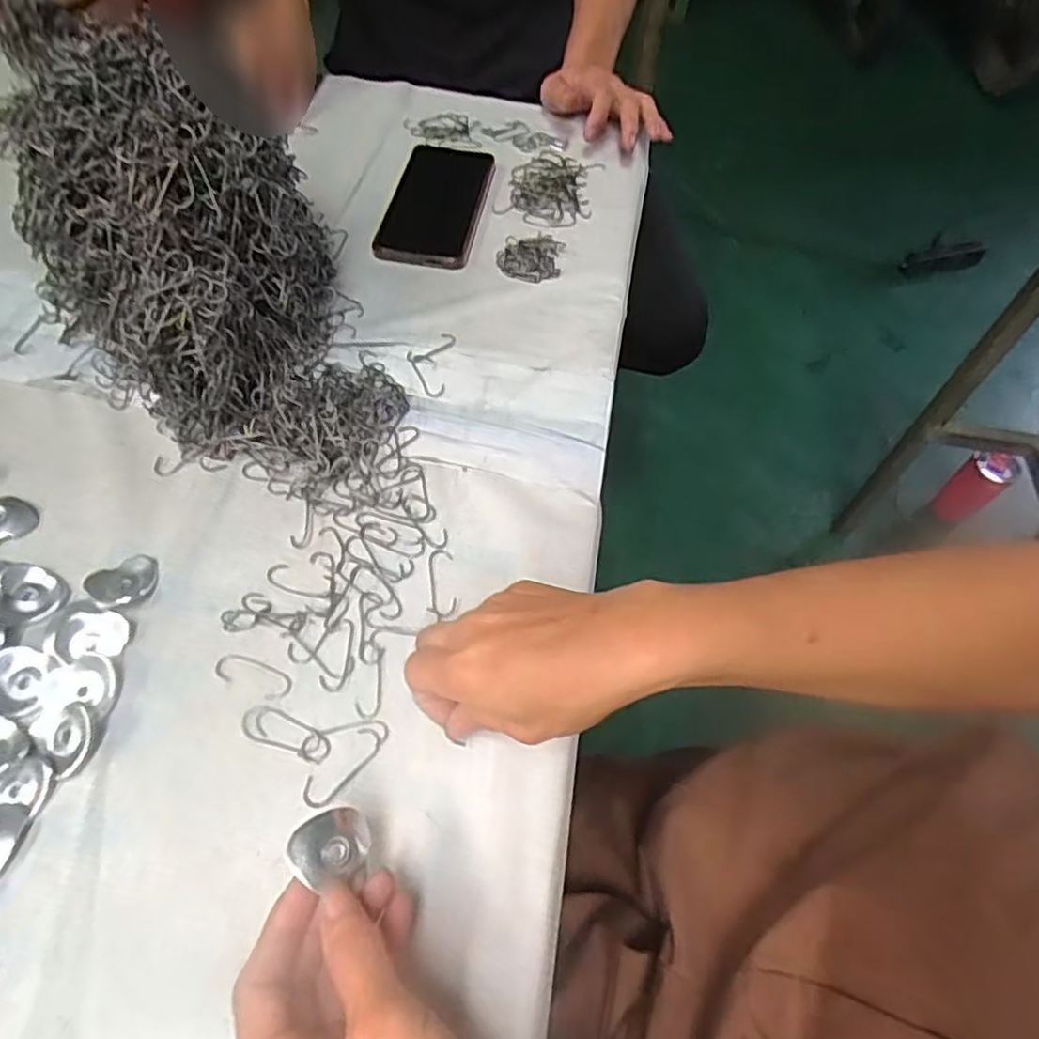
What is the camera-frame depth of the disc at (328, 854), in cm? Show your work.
Edge pixels: (285, 849), (370, 849)
Real size across the view ≈ 3.4 cm
Size in the image = 370 - 285 = 85 px
Focal length ≈ 680 px
Depth = focal length · real size / size in the image = 680 · 3.4 / 85 = 27.2 cm
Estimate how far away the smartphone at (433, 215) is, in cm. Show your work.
Edge pixels: (450, 148), (415, 265)
Real size across the view ≈ 11.0 cm
Size in the image = √((450 - 415)² + (265 - 148)²) = 122 px
Depth = focal length · real size / size in the image = 680 · 11.0 / 122 = 61.3 cm
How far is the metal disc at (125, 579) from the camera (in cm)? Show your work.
Edge pixels: (84, 591), (157, 563)
Real size across the view ≈ 4.4 cm
Size in the image = √((157 - 84)² + (591 - 563)²) = 78 px
Depth = focal length · real size / size in the image = 680 · 4.4 / 78 = 38.4 cm
